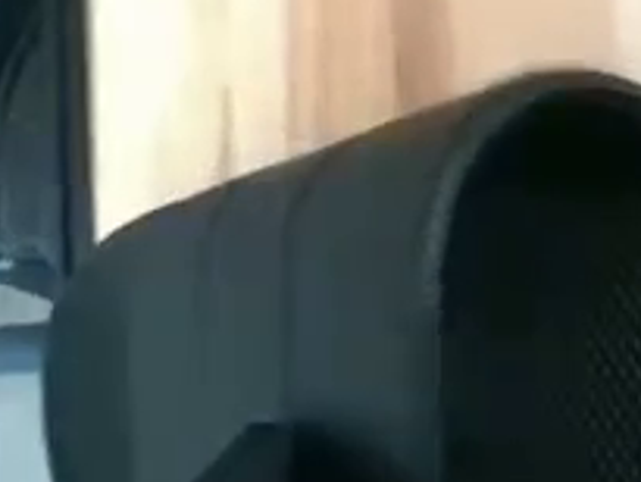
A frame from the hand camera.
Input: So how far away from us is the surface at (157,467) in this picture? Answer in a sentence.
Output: The distance from the camera to the surface at (157,467) is 15.2cm.
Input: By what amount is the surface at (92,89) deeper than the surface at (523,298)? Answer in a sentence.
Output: The difference in camera distance, the surface at (92,89) minus the surface at (523,298), is 13.7cm.
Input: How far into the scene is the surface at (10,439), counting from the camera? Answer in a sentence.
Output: In this image, the depth of the surface at (10,439) is roughly 166.5cm.
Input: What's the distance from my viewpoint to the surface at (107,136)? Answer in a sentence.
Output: In this image, the depth of the surface at (107,136) is roughly 24.7cm.
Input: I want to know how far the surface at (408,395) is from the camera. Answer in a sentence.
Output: The camera is separated from the surface at (408,395) by 9.5cm.
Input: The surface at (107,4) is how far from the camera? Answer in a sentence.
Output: In this image, the depth of the surface at (107,4) is roughly 24.9cm.
